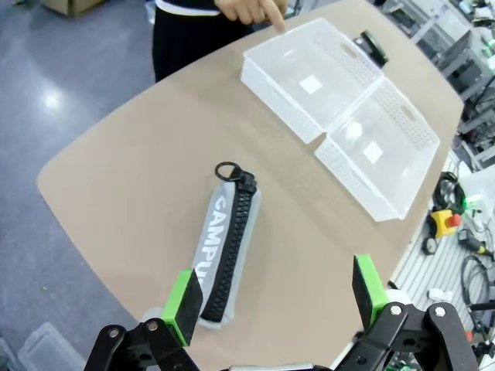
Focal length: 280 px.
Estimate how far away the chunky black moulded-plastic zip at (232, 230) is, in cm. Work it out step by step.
Physical span ≈ 21.0 cm
Edge pixels: (214, 322), (245, 172)
Span in the image = sqrt((245 - 214)^2 + (322 - 172)^2) = 153 px
Distance = focal length * physical span / span in the image = 280 * 21.0 / 153 = 38.4 cm
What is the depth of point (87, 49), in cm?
149.4
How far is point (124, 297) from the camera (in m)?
0.369
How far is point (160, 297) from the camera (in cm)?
38.6
